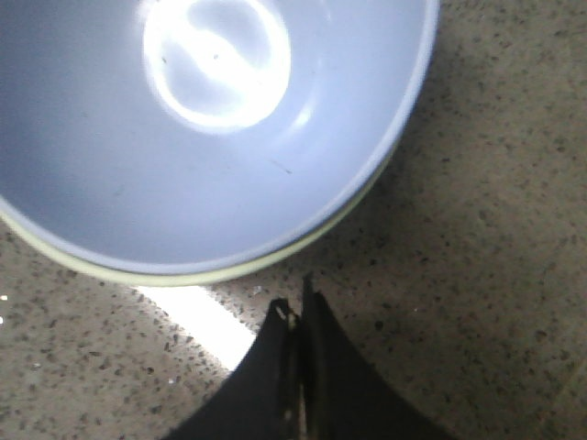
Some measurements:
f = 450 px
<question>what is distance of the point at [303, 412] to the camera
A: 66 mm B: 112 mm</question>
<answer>B</answer>
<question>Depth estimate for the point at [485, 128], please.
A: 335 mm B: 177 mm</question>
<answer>B</answer>
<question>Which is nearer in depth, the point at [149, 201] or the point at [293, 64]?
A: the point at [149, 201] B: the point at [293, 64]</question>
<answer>A</answer>
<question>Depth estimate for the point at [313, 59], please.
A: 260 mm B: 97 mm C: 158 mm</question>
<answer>C</answer>
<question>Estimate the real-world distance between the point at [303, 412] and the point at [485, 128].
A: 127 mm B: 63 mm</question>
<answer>A</answer>
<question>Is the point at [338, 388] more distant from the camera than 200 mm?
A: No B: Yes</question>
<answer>A</answer>
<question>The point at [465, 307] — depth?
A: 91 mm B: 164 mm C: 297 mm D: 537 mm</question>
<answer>B</answer>
